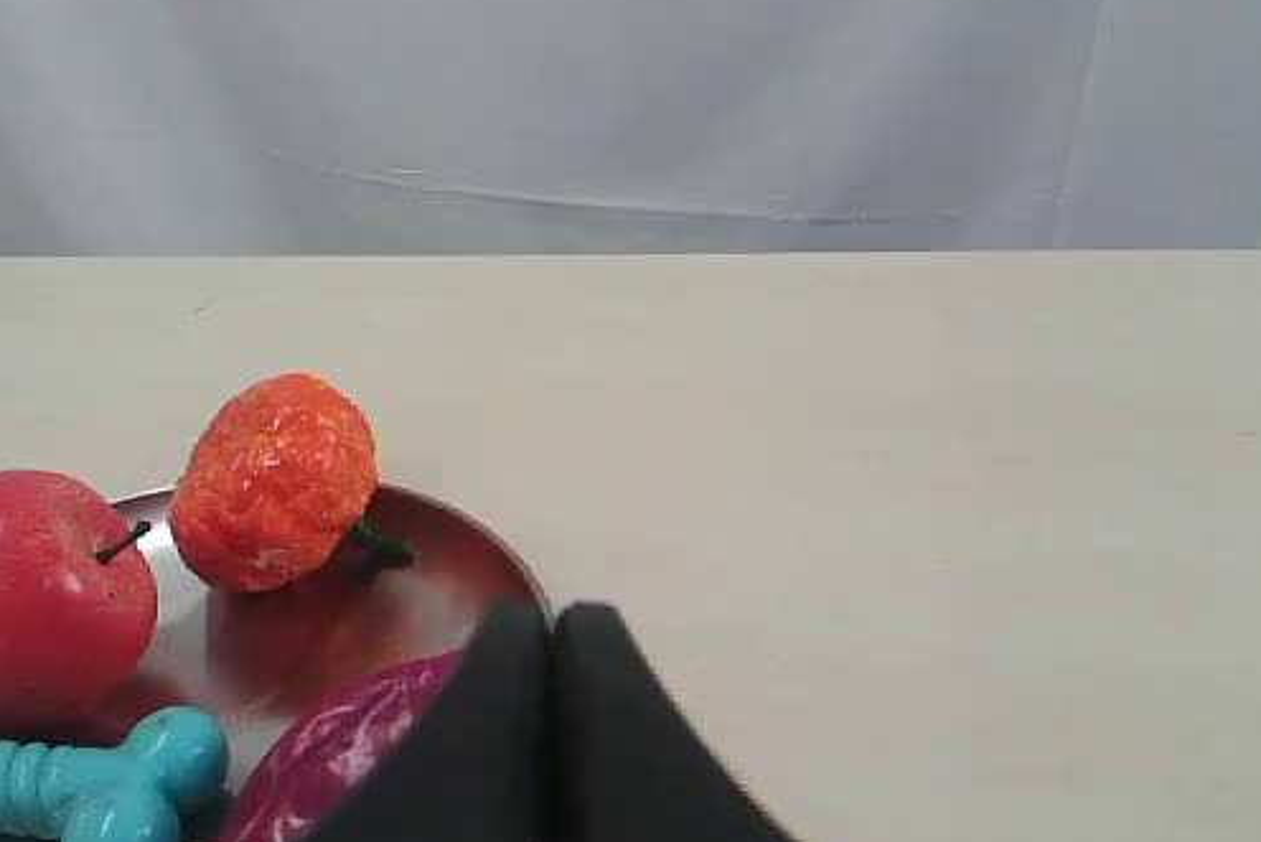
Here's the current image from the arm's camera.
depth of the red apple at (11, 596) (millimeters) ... 376
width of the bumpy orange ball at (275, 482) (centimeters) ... 6.4
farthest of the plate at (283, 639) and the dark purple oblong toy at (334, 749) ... plate
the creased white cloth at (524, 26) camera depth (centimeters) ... 94.5
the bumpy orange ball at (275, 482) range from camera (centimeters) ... 42.5
